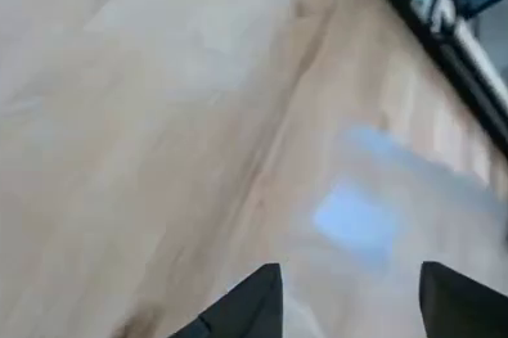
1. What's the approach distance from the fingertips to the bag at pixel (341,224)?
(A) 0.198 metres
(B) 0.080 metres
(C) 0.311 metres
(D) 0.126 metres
A
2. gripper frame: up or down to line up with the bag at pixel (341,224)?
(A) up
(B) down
B
